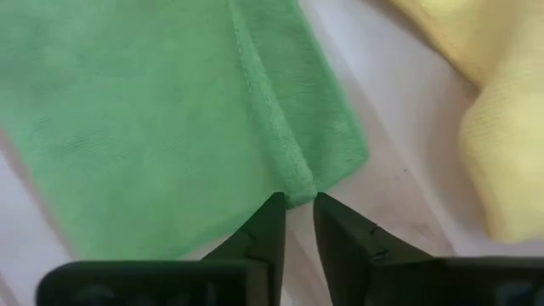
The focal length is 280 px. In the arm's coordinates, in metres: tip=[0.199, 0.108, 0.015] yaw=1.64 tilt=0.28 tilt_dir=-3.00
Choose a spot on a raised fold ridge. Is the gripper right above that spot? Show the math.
Raised fold ridge: at (296, 189)
Spot straight below the gripper: (295, 186)
Offset right in the image ≈ 0.000 m
Offset up in the image ≈ -0.001 m
Image right, in the arm's axes = (cos(yaw), sin(yaw)) = (cos(1.64), sin(1.64)) = (-0.069, 0.998)
Image up, in the arm's axes = (-sin(yaw), cos(yaw)) = (-0.998, -0.069)
Move = offset right · image right + offset up · image up = 0.000 · (-0.069, 0.998) + (-0.001) · (-0.998, -0.069) = (0.001, 0.000) m
New position = tip + move = (0.199, 0.108) + (0.001, 0.000) = (0.200, 0.108) m
Distance to move = √(0.001² + 0.000²) = 0.001 m
Lined up (within 0.02 m)? 0.001 < 0.02, so yes
